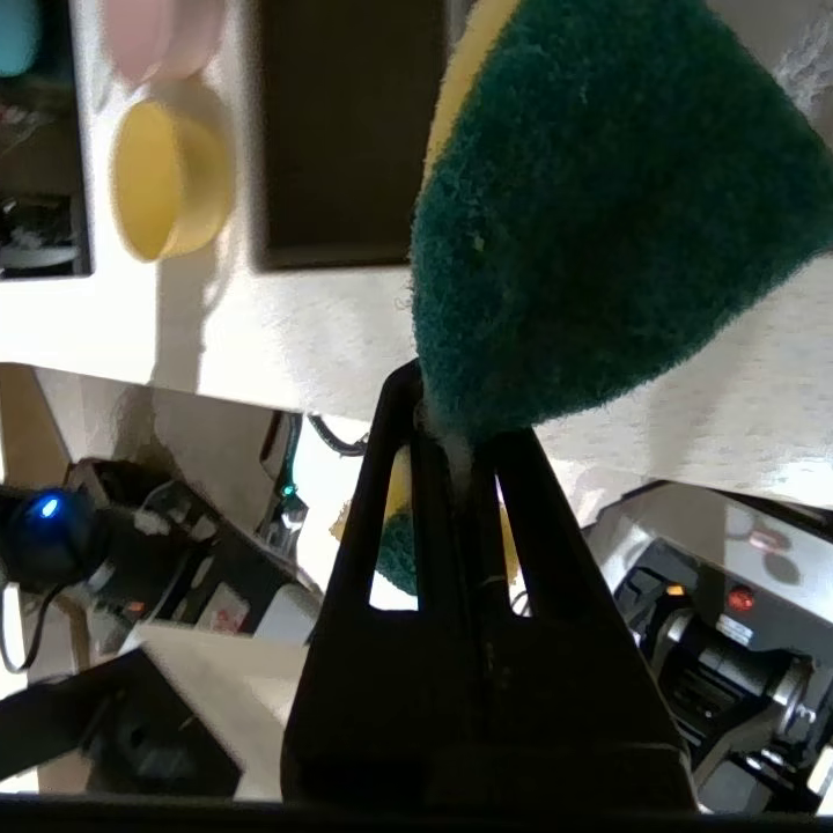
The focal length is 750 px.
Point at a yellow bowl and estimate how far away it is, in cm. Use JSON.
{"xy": [159, 175], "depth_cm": 65.9}
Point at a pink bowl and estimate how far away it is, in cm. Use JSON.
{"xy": [169, 44], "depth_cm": 54.6}
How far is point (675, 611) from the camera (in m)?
1.027
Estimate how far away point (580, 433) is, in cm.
37.7
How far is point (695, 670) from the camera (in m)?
1.024
